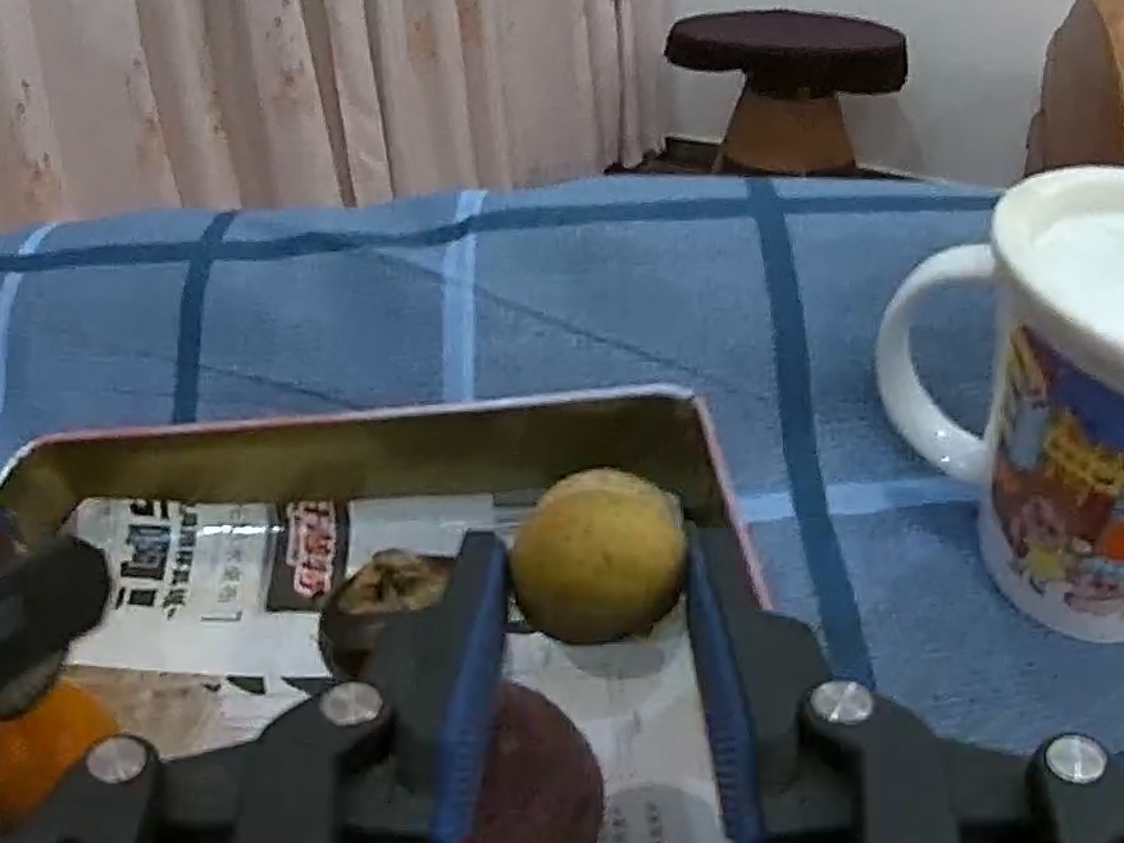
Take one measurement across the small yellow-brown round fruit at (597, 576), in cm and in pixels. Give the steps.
Physical span ≈ 2.7 cm
Opposite edges: (597, 469), (597, 645)
Span in the image = 645 - 469 = 176 px
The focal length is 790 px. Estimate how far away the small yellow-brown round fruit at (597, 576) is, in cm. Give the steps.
Distance = focal length × physical span / span in the image = 790 × 2.7 / 176 = 12.1 cm
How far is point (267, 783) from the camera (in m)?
0.063
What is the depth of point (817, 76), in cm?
175.5
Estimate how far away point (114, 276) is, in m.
0.274
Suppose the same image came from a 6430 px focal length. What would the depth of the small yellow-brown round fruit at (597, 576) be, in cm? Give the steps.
Distance = focal length × physical span / span in the image = 6430 × 2.7 / 176 = 98.6 cm
